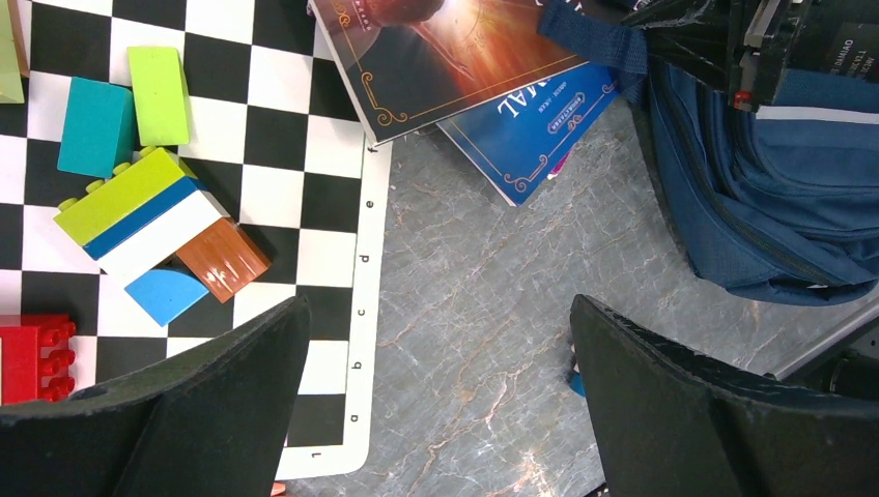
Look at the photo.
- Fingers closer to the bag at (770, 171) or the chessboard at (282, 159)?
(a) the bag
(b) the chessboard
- b
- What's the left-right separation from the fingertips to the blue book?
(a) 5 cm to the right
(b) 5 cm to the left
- a
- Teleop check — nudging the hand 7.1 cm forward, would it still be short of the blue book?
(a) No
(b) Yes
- b
